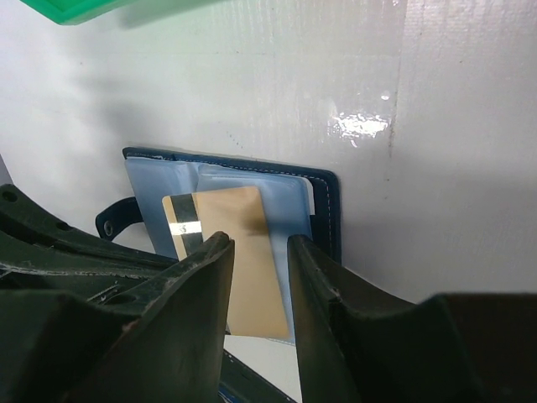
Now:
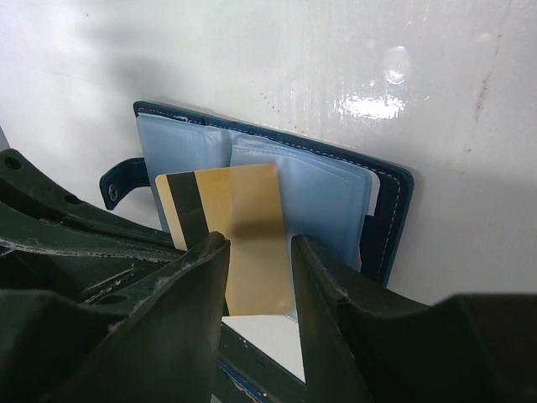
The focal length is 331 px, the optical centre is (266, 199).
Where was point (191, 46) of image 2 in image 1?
[168, 92]
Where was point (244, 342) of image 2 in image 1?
[230, 357]
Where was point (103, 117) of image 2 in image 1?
[95, 151]
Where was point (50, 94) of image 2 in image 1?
[47, 130]
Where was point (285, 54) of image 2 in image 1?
[243, 101]
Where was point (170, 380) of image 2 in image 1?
on the gripper
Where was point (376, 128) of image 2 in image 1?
[318, 162]
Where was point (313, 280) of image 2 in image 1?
on the gripper
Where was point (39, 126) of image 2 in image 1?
[36, 158]
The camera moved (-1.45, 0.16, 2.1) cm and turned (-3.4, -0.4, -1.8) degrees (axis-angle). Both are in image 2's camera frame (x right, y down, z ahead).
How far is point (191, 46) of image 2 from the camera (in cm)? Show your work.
In image 1: (168, 92)
Lens distortion: small
Corrected for the turn = (168, 92) rotated by (3.4, 0.4, 1.8) degrees = (172, 67)
Shift in y = 67 - 46 = 21 px
Pixels from centre = 67 - 199 = -132 px
Depth = (focal length × move down - pixels from centre × move ahead) / shift = (331 × 0.16 - (-132) × 2.1) / 21 = (52.96 - (-277.2)) / 21 = 330.16 / 21 = 15.7 cm
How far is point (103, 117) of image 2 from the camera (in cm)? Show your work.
In image 1: (95, 151)
Lens distortion: small
Corrected for the turn = (95, 151) rotated by (3.4, 0.4, 1.8) degrees = (98, 126)
Shift in y = 126 - 117 = 9 px, too small to triangulate
Depth by eye ≈ 24.0 cm
